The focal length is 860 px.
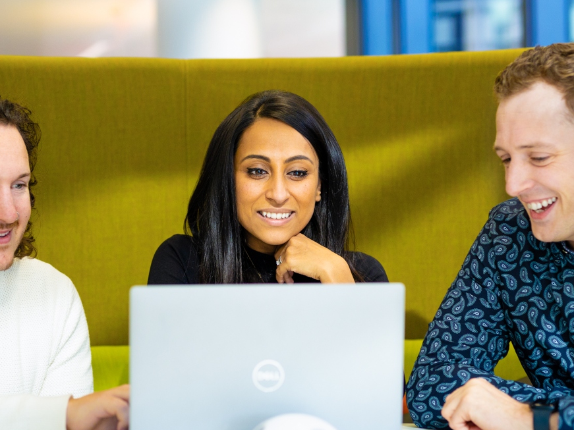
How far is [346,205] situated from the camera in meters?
2.28

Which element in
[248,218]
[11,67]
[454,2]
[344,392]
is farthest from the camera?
[454,2]

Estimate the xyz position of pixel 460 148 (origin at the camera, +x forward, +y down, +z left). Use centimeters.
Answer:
(283, -22, -57)

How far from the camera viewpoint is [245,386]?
1049 mm

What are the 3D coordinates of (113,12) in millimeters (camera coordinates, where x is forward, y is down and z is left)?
(8915, -2110, 1816)

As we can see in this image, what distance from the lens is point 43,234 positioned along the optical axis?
2679 millimetres

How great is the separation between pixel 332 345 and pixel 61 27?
9048 millimetres

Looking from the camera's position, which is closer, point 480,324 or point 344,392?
point 344,392

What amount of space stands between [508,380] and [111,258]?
1.54 metres

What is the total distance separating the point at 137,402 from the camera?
1.03m

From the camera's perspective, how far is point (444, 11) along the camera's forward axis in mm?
6353

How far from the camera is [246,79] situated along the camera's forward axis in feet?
9.22

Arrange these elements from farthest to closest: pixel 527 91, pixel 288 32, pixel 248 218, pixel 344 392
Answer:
pixel 288 32, pixel 248 218, pixel 527 91, pixel 344 392

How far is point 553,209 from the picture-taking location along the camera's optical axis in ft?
5.27

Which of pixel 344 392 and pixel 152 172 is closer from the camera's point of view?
pixel 344 392

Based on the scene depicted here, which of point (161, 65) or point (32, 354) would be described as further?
point (161, 65)

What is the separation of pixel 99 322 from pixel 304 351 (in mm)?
1767

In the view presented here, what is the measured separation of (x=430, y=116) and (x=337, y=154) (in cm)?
69

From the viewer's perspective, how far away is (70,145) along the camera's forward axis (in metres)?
2.72

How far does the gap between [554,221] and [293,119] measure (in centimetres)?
82

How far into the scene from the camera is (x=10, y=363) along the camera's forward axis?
1.69 metres

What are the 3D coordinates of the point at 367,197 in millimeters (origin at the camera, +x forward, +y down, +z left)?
(2852, -56, -266)

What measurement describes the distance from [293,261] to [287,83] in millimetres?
896
